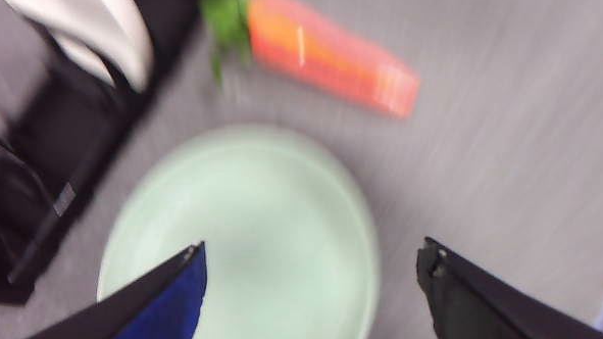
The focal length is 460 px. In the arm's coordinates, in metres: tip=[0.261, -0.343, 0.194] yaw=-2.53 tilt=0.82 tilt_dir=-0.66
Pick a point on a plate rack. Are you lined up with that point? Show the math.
Plate rack: pixel (71, 130)
Spot straight below the gripper: (404, 315)
Error right in the image ≈ -0.274 m
Error up in the image ≈ 0.165 m
Image right, in the arm's axes = (cos(yaw), sin(yaw)) = (cos(-2.53), sin(-2.53)) = (-0.819, -0.574)
Image up, in the arm's axes = (-sin(yaw), cos(yaw)) = (0.574, -0.819)
Move = error right × image right + error up × image up = -0.274 × (-0.819, -0.574) + 0.165 × (0.574, -0.819) = (0.319, 0.022) m
New position = tip + move = (0.261, -0.343) + (0.319, 0.022) = (0.580, -0.321) m
Length of the move = √(0.319² + 0.022²) = 0.320 m
Lined up (within 0.02 m)? 0.320 ≥ 0.02, so no
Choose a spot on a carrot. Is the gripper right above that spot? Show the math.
Carrot: pixel (332, 54)
Spot straight below the gripper: (404, 315)
Error right in the image ≈ -0.030 m
Error up in the image ≈ 0.180 m
Image right, in the arm's axes = (cos(yaw), sin(yaw)) = (cos(-2.53), sin(-2.53)) = (-0.819, -0.574)
Image up, in the arm's axes = (-sin(yaw), cos(yaw)) = (0.574, -0.819)
Move = error right × image right + error up × image up = -0.030 × (-0.819, -0.574) + 0.180 × (0.574, -0.819) = (0.128, -0.130) m
New position = tip + move = (0.261, -0.343) + (0.128, -0.130) = (0.389, -0.473) m
Length of the move = √(0.128² + (-0.130)²) = 0.182 m
Lined up (within 0.02 m)? 0.182 ≥ 0.02, so no
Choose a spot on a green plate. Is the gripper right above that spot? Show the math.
Green plate: pixel (239, 261)
Spot straight below the gripper: (404, 315)
Error right in the image ≈ -0.115 m
Error up in the image ≈ 0.042 m
Image right, in the arm's axes = (cos(yaw), sin(yaw)) = (cos(-2.53), sin(-2.53)) = (-0.819, -0.574)
Image up, in the arm's axes = (-sin(yaw), cos(yaw)) = (0.574, -0.819)
Move = error right × image right + error up × image up = -0.115 × (-0.819, -0.574) + 0.042 × (0.574, -0.819) = (0.118, 0.032) m
New position = tip + move = (0.261, -0.343) + (0.118, 0.032) = (0.379, -0.311) m
Length of the move = √(0.118² + 0.032²) = 0.122 m
Lined up (within 0.02 m)? 0.122 ≥ 0.02, so no
